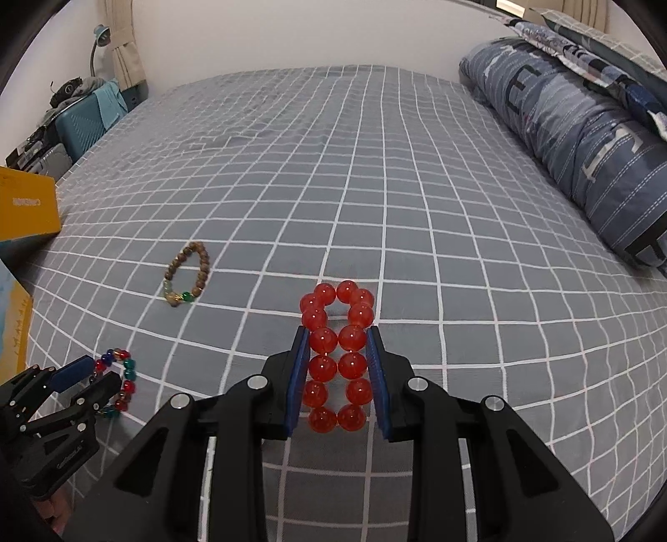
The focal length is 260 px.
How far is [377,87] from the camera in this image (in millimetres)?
628

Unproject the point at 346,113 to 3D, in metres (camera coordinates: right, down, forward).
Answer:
(0.014, -0.375, 0.527)

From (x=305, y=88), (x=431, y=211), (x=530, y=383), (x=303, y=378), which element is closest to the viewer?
(x=303, y=378)

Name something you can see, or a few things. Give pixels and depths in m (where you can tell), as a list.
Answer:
- red bracelet [337,334]
- bed [375,167]: 0.357 m

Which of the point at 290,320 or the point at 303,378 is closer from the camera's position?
the point at 303,378

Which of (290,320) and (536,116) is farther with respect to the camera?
(536,116)

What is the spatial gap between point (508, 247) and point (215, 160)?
45.7 centimetres

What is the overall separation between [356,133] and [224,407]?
0.502 metres

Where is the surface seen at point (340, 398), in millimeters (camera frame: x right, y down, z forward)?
(0, 81, 150)

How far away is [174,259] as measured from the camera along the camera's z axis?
213 millimetres

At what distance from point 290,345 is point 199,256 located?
13.3 centimetres

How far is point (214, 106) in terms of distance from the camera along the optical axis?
0.609 m

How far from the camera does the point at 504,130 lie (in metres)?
0.542

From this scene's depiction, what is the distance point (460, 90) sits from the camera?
0.670 m

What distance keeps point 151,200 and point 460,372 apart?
1.438 ft

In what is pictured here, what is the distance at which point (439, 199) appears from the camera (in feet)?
0.985

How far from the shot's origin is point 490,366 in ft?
0.518

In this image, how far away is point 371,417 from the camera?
14.0cm
